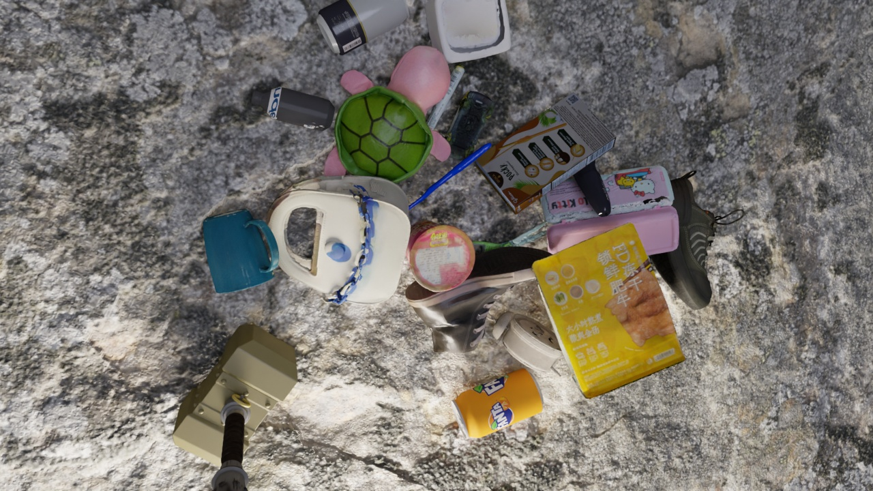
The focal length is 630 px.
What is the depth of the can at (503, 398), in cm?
105.0
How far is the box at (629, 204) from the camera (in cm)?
97.6
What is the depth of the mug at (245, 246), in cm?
86.8
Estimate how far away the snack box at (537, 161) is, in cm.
95.2
